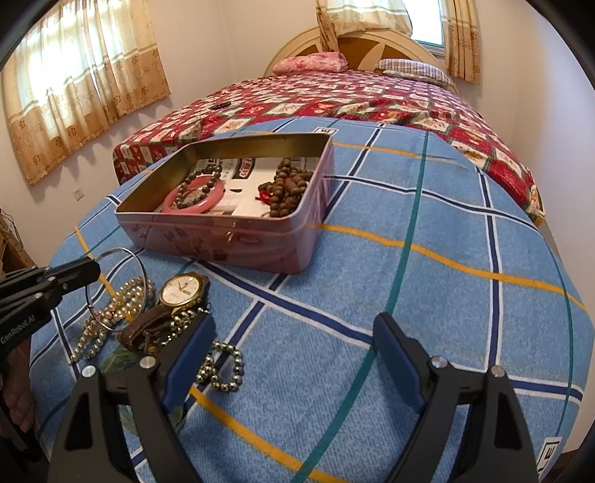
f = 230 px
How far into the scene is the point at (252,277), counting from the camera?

About 16.1 centimetres

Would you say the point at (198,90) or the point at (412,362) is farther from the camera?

The point at (198,90)

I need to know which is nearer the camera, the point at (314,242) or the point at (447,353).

The point at (447,353)

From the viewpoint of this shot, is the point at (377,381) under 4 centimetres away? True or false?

False

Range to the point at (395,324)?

About 9.4 centimetres

